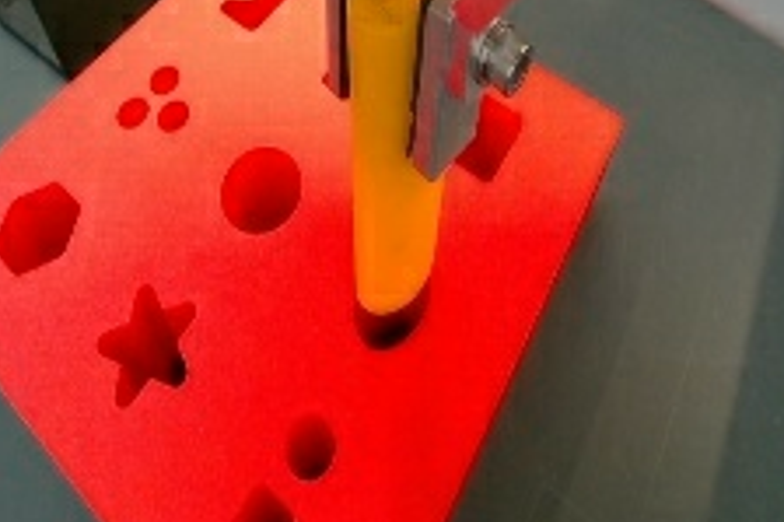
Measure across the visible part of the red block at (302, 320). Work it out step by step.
Actual size ≈ 22.7 cm
Edges: (4, 151), (488, 426)
Size in the image = √((488 - 4)² + (426 - 151)²) = 557 px
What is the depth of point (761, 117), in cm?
31.4
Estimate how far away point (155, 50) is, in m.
0.275
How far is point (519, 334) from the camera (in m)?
0.204
